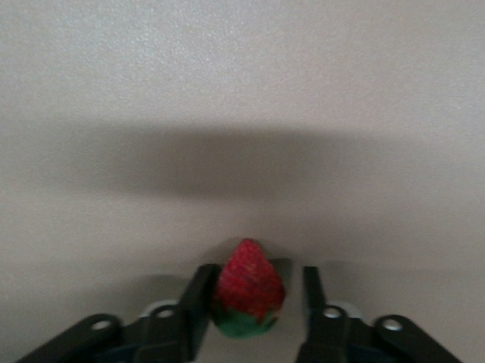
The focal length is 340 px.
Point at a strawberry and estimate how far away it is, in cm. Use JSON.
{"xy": [248, 288], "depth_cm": 12.8}
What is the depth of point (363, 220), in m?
0.158
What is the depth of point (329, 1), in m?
0.138
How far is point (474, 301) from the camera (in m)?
0.176
